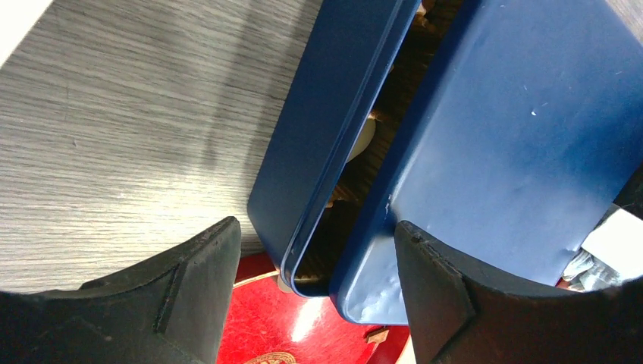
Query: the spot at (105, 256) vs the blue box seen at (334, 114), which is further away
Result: The spot at (105, 256).
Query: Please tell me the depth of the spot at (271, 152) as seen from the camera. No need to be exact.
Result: Approx. 17 cm.
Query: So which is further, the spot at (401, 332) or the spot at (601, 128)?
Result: The spot at (401, 332).
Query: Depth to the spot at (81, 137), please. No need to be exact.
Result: Approx. 13 cm.
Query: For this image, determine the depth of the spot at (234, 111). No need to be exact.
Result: Approx. 16 cm.
